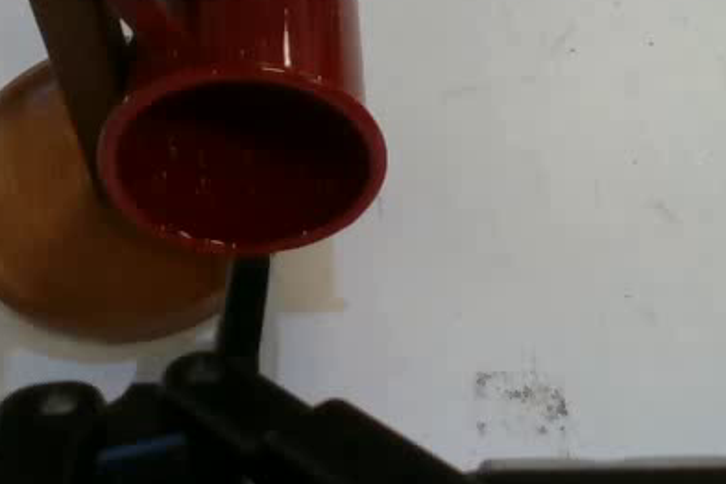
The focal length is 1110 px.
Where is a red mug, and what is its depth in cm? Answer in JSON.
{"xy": [242, 145], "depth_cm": 44.8}
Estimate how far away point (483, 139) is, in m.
0.49
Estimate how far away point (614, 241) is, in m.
0.46
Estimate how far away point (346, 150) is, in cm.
41.5
